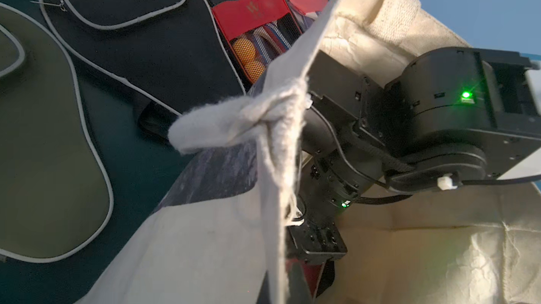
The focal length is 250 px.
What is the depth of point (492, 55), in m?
0.14
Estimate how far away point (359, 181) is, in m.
0.19
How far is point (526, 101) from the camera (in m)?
0.14
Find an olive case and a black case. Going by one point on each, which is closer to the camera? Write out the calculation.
Olive case: at (1, 137), depth ~ 23.2 cm
Black case: at (142, 38), depth ~ 31.4 cm
Compare the depths: 23.2 < 31.4
Closer: olive case
